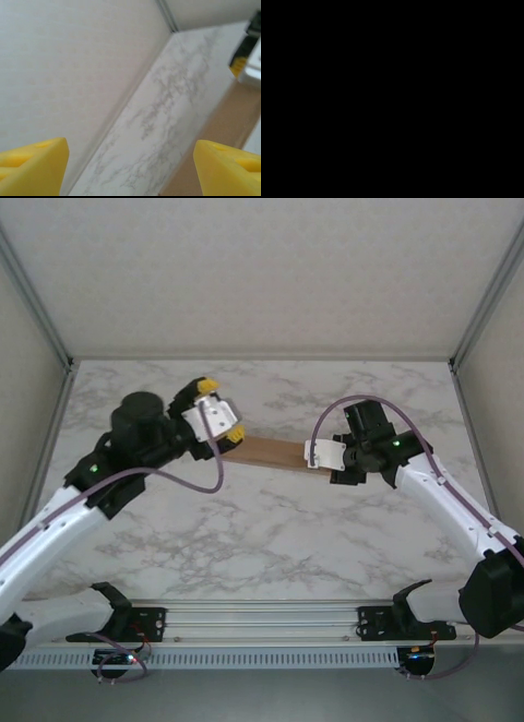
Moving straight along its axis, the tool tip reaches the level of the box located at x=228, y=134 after 8.4 centimetres.
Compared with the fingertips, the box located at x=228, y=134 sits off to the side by 12.2 centimetres right.
